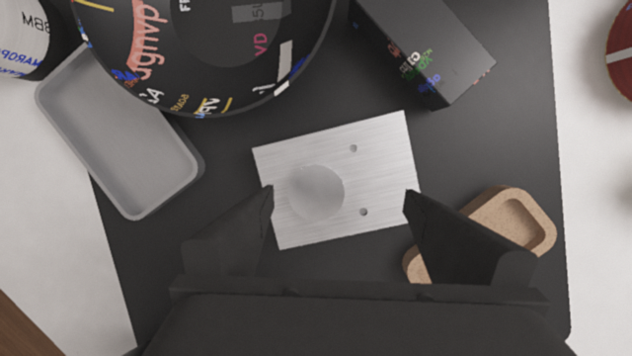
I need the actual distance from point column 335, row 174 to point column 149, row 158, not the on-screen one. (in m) 0.148
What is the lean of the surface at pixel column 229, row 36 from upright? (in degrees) 90
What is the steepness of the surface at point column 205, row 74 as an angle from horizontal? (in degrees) 38
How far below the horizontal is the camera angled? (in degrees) 81
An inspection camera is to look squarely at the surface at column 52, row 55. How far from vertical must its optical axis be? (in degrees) 90
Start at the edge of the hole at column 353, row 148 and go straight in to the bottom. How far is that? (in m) 0.003
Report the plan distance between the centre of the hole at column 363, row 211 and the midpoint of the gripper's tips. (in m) 0.026
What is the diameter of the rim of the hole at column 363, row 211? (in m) 0.006
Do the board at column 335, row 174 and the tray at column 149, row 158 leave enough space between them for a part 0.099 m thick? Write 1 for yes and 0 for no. 0
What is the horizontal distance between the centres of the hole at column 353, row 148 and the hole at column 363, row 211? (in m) 0.045
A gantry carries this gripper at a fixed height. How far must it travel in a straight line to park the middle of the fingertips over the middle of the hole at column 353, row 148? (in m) 0.029
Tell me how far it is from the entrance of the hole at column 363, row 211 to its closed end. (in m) 0.004
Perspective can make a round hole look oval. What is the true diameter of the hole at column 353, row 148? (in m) 0.006
